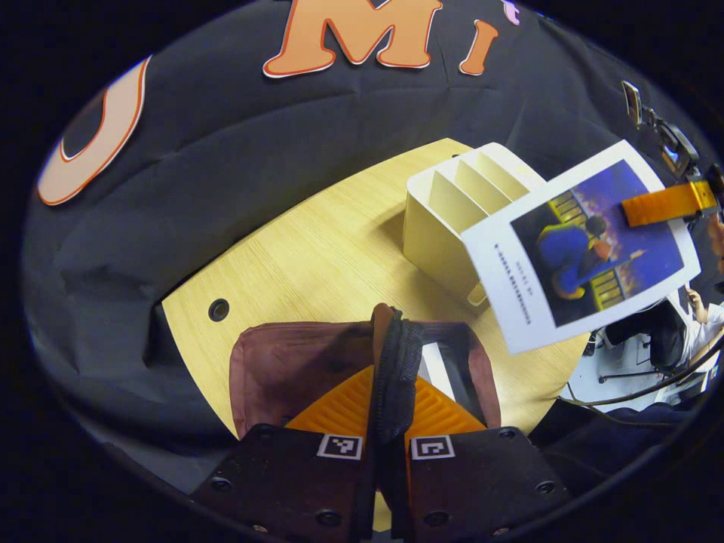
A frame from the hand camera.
between the surface at [219, 197] and the surface at [299, 161] which is further from camera
A) the surface at [219, 197]
B) the surface at [299, 161]
-> B)
depth from camera for the surface at [350, 343]
A) 651 mm
B) 1153 mm
C) 207 mm
D) 367 mm
-> D)
How far does the surface at [448, 105] lie from the point of view of this shot?
A) 150 mm
B) 964 mm
C) 518 mm
D) 279 mm
-> C)
Depth comparison between the surface at [400, 260] and the surface at [262, 127]: which is farther?
A) the surface at [400, 260]
B) the surface at [262, 127]
-> A)
what is distance between the surface at [262, 127] and the surface at [219, 197]
A) 165 mm
B) 87 mm
-> A)
What's the range from the camera to the surface at [409, 415]?
A) 139 mm
B) 84 mm
-> B)
need distance the surface at [409, 415] to the surface at [448, 105]
A) 330 mm
B) 511 mm
C) 793 mm
-> C)
